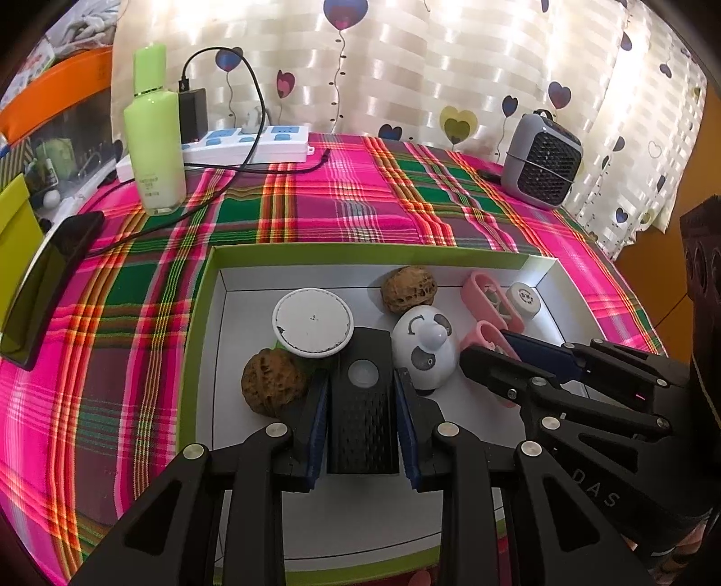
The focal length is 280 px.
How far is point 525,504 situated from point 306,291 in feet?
0.368

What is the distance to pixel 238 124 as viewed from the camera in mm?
359

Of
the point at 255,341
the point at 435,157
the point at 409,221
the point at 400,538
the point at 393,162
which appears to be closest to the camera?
the point at 400,538

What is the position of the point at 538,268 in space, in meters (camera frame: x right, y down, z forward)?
(0.138, -0.029, 0.181)

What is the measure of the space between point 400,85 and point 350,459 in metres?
0.473

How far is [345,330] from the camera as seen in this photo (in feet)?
0.369

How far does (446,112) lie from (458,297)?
1.342 ft

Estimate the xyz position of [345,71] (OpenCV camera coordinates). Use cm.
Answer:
(-2.2, -34.7, 30.1)

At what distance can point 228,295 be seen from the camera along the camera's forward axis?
14.7 cm

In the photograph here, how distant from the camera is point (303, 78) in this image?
0.302m

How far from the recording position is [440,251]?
0.510 ft

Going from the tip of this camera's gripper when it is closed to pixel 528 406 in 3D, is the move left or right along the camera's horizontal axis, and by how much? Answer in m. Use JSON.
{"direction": "right", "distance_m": 0.067}

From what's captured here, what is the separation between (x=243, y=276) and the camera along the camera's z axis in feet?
0.463

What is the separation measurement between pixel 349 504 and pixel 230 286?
127mm

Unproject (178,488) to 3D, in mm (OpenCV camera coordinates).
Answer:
(-48, 48, 50)

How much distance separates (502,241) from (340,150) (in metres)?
0.226

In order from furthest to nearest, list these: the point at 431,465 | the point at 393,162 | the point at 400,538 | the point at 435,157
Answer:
the point at 435,157
the point at 393,162
the point at 400,538
the point at 431,465

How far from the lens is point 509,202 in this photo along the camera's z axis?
0.314 meters

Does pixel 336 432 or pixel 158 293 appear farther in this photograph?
pixel 158 293

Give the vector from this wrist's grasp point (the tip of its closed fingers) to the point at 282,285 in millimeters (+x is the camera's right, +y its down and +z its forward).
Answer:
(-44, -46, 21)

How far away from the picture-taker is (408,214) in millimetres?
234

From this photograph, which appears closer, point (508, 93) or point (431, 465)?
point (431, 465)

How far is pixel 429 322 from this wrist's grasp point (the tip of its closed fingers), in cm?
4.3

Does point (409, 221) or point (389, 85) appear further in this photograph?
point (389, 85)

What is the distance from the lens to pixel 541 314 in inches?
7.27

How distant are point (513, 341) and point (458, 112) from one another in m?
0.449

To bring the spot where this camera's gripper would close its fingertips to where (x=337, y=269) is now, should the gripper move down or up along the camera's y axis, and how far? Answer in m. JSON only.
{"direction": "up", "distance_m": 0.055}
